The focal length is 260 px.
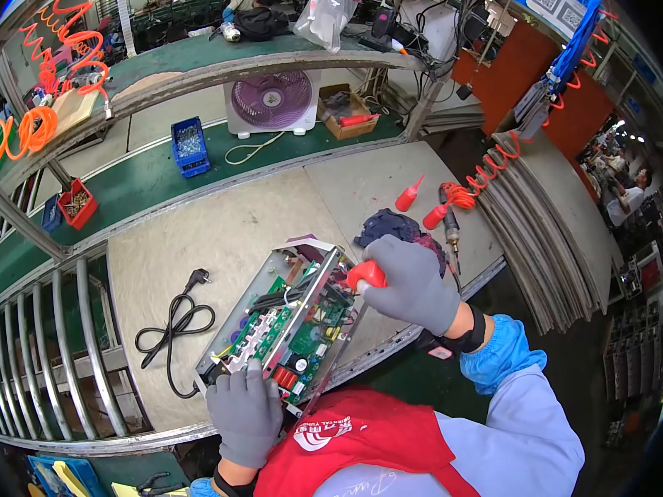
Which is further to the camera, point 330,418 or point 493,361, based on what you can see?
point 330,418

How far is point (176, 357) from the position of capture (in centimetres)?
50.7

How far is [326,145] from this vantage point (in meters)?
0.919

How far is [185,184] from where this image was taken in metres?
0.733

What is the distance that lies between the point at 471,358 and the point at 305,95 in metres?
0.863

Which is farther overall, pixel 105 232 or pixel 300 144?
pixel 300 144

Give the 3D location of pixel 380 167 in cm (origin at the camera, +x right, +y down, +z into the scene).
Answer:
(18.8, -30.4, 91.5)

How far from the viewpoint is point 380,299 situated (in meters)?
0.285

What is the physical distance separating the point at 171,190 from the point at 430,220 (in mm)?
873

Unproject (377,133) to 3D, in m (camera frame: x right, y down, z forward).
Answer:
(0.199, -0.481, 0.985)

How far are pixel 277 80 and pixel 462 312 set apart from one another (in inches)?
32.17

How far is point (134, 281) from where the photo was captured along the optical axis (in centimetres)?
56.0

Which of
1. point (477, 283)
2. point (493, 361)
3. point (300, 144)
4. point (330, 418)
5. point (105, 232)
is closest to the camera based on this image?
point (493, 361)

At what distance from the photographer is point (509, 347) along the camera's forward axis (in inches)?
10.49

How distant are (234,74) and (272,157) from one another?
39.3 cm

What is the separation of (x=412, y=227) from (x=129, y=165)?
41.84 inches

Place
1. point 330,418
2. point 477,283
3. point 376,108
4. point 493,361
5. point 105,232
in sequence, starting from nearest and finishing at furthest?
1. point 493,361
2. point 330,418
3. point 105,232
4. point 477,283
5. point 376,108

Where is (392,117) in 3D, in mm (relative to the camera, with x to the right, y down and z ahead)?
(309, -639, 1105)

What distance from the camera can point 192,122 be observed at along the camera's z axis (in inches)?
26.62

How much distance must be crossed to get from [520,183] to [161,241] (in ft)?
3.837

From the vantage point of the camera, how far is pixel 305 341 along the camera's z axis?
0.416m

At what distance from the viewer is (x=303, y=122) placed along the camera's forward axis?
33.74 inches
